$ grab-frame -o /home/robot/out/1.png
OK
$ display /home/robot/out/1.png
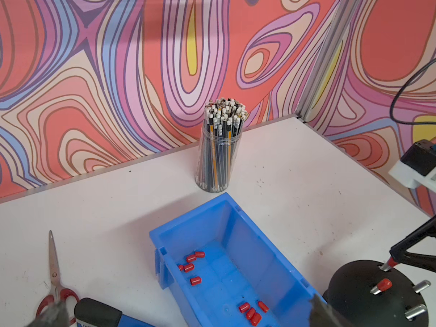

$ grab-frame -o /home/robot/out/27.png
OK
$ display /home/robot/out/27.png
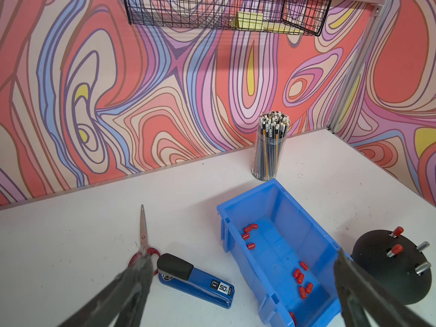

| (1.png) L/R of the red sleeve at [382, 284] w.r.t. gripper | right |
